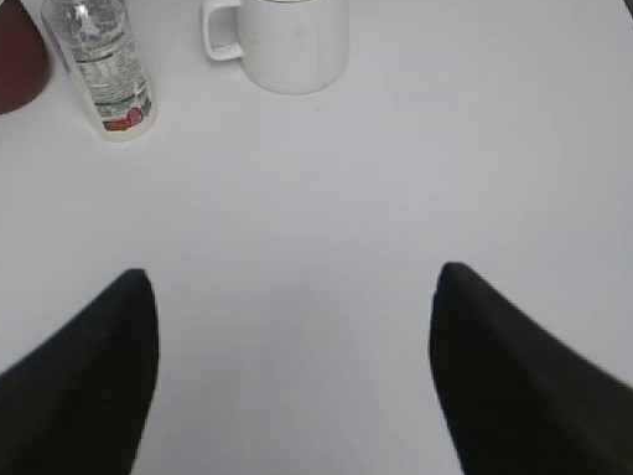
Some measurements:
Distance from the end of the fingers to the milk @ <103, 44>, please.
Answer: 32.3 cm
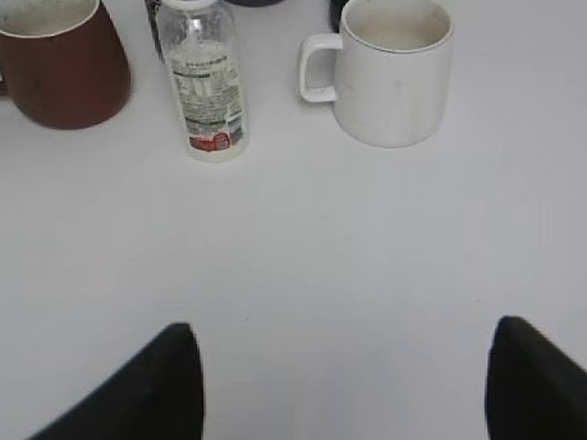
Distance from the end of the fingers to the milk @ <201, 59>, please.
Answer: 32.1 cm
